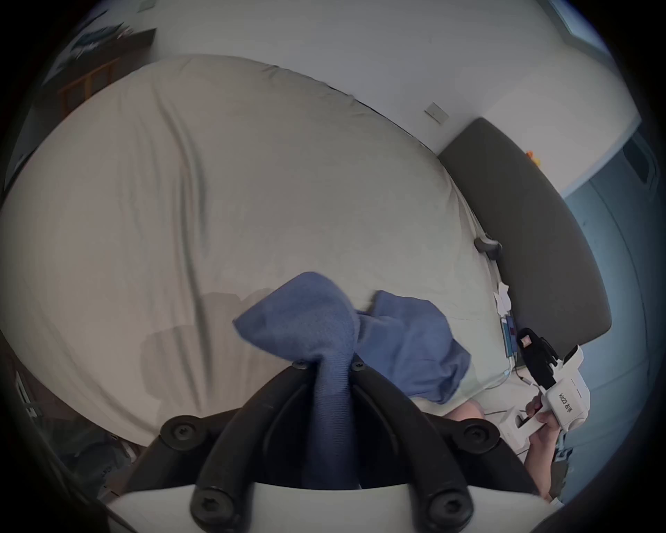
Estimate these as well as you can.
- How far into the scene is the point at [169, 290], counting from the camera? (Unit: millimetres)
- Depth: 179mm.
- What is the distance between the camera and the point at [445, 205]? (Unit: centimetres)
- That's 69.9cm.
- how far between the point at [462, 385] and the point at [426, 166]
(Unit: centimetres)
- The distance is about 96.3cm.
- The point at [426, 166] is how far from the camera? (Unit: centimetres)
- The depth is 85.6cm.
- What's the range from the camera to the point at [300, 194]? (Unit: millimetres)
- The depth is 338mm.
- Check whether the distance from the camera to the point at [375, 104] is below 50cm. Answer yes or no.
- no
